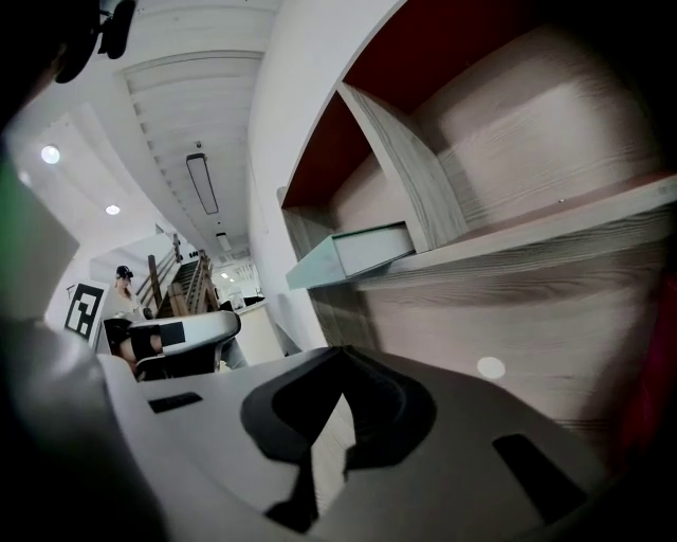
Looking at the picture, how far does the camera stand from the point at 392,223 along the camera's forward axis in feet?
0.51

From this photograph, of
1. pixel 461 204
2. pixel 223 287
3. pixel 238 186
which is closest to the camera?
pixel 461 204

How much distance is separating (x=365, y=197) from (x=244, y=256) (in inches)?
191.63

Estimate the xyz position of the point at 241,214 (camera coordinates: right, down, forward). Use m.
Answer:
(-2.050, -1.105, 2.846)

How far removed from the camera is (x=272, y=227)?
1.10 m

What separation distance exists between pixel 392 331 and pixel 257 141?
5.001 ft

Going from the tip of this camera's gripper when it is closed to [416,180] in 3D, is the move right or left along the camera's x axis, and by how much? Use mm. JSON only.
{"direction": "right", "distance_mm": 72}

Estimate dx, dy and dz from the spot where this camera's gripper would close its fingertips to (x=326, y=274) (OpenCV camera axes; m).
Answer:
(-0.008, -0.048, 0.037)

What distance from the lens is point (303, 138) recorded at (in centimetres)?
44.3

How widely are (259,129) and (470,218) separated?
1.41 metres

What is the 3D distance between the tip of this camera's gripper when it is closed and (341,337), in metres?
0.31

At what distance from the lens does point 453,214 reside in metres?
0.15

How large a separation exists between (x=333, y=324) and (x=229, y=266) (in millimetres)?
4770

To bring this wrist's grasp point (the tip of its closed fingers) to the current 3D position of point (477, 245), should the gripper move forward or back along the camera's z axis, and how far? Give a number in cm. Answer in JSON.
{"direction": "back", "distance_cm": 2.6}

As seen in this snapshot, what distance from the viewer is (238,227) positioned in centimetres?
325.5

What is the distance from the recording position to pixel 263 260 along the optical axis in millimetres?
1986

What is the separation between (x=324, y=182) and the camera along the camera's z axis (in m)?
0.33

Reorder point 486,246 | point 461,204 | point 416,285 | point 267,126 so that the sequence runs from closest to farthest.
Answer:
1. point 486,246
2. point 461,204
3. point 416,285
4. point 267,126

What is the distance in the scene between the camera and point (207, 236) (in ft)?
9.79

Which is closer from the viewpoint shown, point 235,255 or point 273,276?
point 273,276

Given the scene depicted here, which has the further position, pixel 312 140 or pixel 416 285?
pixel 416 285

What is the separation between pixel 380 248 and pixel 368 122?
0.12 m

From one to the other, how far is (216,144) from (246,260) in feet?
11.49

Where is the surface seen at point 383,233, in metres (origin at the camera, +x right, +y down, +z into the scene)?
(0.038, -0.033, 0.145)

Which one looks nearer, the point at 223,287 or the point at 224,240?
the point at 224,240

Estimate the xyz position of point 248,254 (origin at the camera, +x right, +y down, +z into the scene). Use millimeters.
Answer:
(-2771, -416, 4281)

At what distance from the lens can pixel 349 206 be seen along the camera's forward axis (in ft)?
1.19
